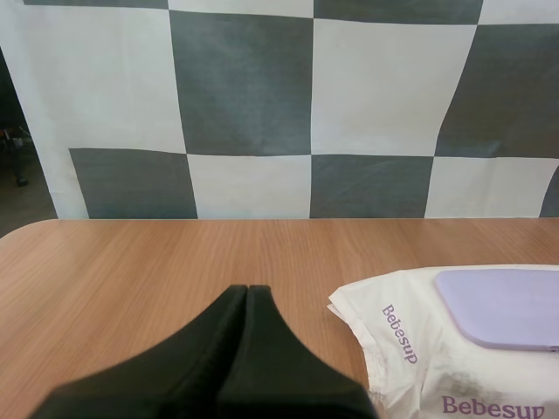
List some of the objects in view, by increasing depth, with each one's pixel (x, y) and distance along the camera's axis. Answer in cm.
- white wet wipes pack: [420, 366]; 19.6 cm
- checkered cloth: [133, 108]; 38.6 cm

